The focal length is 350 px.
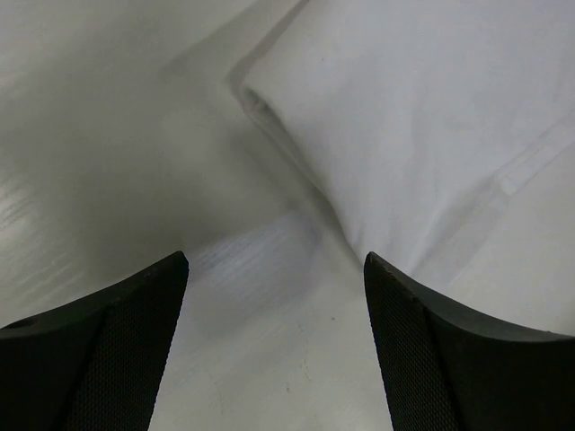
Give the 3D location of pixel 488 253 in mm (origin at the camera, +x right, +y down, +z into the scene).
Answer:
(146, 25, 255)

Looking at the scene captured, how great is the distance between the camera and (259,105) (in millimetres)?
150

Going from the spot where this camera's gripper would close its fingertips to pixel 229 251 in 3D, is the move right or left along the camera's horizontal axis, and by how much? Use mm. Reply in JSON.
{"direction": "left", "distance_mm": 21}

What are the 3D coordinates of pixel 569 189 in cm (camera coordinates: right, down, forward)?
(22.8, -2.4, 28.2)

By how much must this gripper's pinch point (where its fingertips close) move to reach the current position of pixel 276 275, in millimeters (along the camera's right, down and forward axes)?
(0, 12, 31)

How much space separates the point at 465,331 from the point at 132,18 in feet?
0.45

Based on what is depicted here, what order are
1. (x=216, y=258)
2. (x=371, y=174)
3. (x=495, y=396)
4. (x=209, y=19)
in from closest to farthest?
(x=495, y=396)
(x=209, y=19)
(x=216, y=258)
(x=371, y=174)

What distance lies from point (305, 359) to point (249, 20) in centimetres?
17.7

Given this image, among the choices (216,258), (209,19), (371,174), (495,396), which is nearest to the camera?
(495,396)

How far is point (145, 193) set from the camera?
140 millimetres

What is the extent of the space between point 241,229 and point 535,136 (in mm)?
211

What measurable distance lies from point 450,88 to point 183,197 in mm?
152

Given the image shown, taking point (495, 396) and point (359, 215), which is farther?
point (359, 215)

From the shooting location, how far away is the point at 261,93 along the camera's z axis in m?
0.15

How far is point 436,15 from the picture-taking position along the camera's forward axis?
0.17 metres

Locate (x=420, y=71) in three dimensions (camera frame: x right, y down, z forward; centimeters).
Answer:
(6.8, -7.6, 18.0)

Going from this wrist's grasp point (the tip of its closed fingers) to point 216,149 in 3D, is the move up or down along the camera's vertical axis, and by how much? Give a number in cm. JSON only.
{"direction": "up", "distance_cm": 4.6}

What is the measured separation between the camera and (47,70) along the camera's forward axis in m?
0.12

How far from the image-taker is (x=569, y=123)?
0.25 metres

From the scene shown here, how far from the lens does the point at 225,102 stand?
0.469 ft

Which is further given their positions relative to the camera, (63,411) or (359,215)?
(359,215)

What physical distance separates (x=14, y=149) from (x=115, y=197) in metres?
0.04

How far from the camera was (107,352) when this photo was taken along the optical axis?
0.275 ft

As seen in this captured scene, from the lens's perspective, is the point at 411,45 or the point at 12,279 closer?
the point at 12,279

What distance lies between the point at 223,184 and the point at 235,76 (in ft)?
0.15

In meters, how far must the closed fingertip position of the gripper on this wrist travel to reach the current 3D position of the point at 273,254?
0.03

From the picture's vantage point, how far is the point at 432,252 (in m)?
0.23
